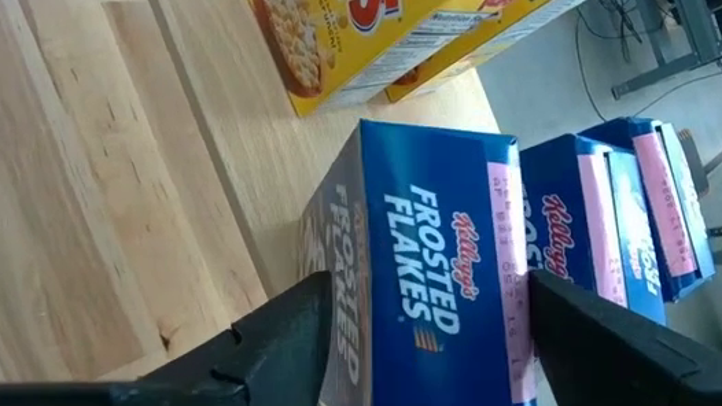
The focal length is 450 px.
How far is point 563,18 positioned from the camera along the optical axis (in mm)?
2499

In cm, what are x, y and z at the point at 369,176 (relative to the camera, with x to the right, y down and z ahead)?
(0.2, -0.6, 9.5)

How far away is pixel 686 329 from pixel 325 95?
124.45 inches

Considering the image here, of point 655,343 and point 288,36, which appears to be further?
point 288,36

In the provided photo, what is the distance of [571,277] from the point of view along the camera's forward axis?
131 mm

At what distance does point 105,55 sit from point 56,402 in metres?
0.353

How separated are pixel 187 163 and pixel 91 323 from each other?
0.124 m

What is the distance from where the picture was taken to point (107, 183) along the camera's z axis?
0.312 m

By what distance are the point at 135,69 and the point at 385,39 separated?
24.6 cm

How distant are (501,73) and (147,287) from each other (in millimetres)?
2029

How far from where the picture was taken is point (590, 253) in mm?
128

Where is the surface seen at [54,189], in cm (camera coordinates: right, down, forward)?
(-19.4, -0.8, 29.5)

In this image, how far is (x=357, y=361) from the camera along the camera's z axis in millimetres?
97

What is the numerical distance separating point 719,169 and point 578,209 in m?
3.800

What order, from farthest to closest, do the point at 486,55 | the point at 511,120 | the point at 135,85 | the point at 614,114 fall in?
the point at 614,114 > the point at 511,120 > the point at 135,85 > the point at 486,55

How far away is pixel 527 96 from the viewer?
213.1 centimetres

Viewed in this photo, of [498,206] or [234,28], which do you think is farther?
[234,28]

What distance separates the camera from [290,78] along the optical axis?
0.222 metres

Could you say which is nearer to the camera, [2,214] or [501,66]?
[2,214]

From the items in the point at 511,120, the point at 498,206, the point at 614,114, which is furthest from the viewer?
the point at 614,114

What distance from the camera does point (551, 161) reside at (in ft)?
0.465

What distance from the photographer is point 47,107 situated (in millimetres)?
303

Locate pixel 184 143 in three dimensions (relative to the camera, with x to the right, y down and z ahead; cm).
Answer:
(-13.2, -4.5, 34.5)
